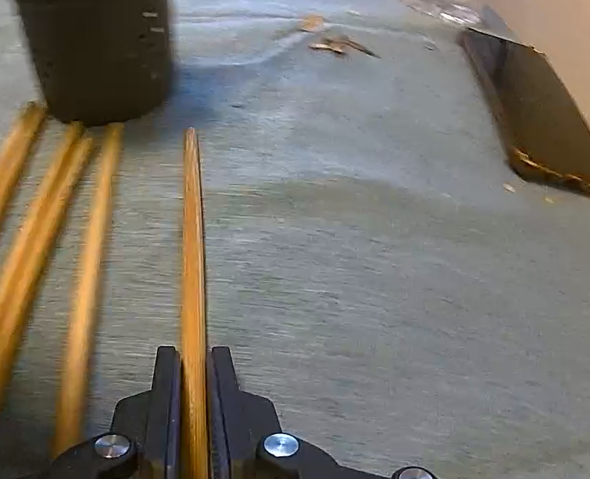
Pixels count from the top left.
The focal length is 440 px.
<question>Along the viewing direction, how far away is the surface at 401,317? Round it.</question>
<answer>Roughly 15 cm</answer>
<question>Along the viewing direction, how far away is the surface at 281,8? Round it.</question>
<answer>Roughly 30 cm</answer>
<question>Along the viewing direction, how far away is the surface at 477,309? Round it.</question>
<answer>Roughly 16 cm</answer>
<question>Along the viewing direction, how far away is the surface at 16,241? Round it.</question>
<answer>Roughly 14 cm</answer>
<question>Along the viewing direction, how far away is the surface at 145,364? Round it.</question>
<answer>Roughly 12 cm</answer>
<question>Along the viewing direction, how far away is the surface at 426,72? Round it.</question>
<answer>Roughly 26 cm</answer>
